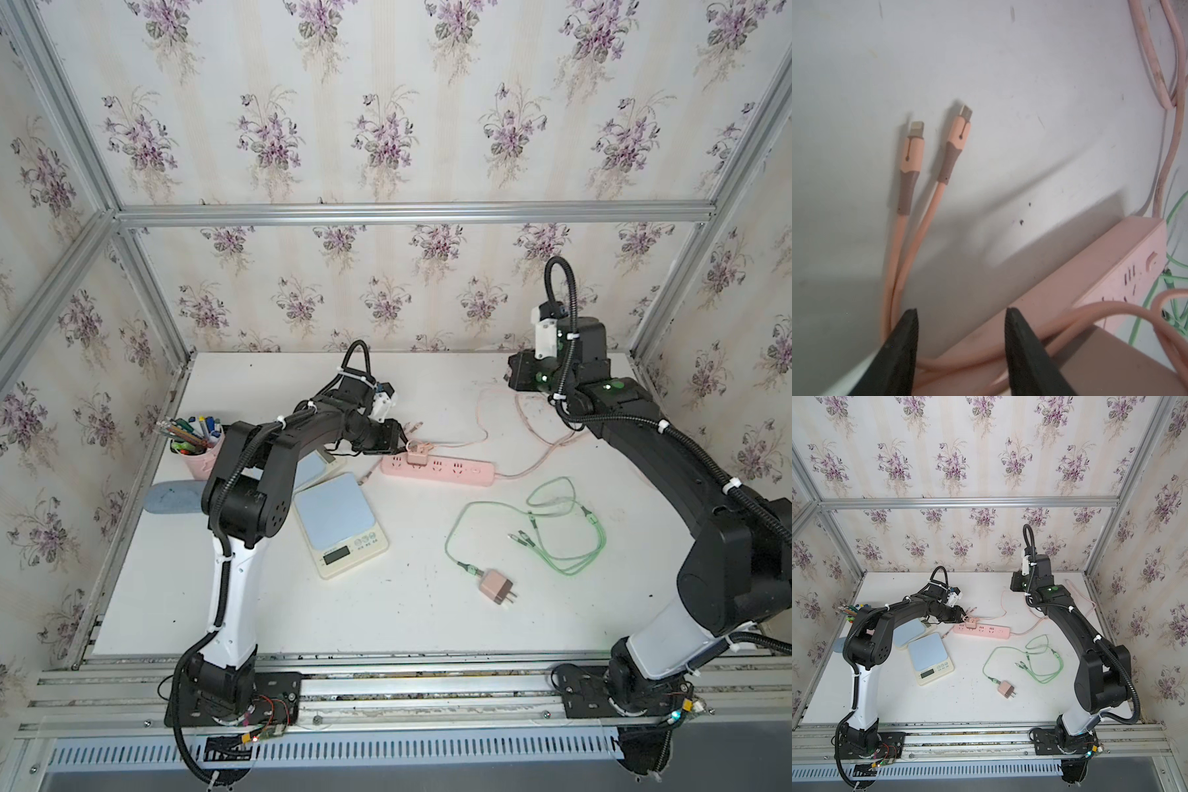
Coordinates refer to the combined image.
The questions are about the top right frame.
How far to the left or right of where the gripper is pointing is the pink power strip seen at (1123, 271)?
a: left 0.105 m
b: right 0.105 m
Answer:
b
